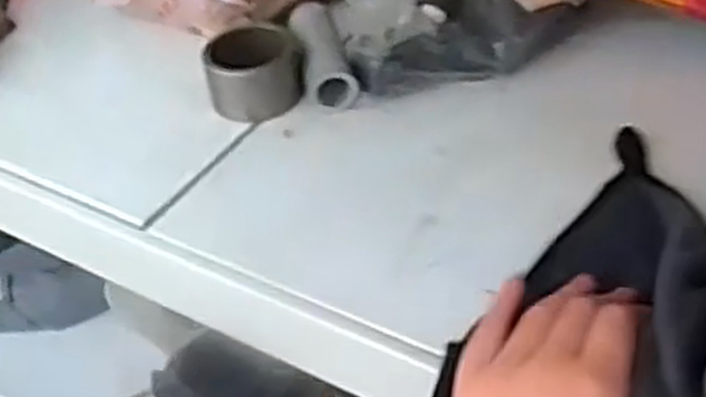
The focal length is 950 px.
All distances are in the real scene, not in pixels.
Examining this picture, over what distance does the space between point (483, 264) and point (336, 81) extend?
0.154 meters

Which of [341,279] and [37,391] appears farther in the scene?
[37,391]

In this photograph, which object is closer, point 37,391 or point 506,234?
point 506,234

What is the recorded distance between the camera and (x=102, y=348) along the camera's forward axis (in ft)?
2.977

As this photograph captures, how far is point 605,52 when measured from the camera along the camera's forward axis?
0.595m

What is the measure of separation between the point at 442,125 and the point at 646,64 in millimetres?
141

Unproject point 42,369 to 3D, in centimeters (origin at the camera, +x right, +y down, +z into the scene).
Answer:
(-31.3, 17.2, 94.3)

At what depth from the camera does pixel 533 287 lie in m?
0.449

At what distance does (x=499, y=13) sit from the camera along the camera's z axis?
1.852ft

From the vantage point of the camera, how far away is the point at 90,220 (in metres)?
0.539

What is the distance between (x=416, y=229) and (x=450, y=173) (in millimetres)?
40

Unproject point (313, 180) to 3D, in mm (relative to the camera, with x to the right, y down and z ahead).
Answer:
(-23, -10, 543)

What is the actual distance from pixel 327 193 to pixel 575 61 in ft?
0.605

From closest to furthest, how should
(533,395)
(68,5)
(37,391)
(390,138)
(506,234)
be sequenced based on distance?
(533,395) → (506,234) → (390,138) → (68,5) → (37,391)

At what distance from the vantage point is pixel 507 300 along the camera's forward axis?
1.417ft

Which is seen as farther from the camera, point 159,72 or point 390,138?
point 159,72

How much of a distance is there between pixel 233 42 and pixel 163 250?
0.459 feet

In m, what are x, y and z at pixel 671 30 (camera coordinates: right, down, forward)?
(0.195, -0.103, 0.583)

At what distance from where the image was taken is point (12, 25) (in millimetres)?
678

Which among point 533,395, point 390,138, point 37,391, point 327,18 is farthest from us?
point 37,391

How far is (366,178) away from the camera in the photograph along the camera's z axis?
53.7 centimetres

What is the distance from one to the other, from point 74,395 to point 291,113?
0.488m

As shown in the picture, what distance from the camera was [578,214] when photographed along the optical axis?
0.489 metres
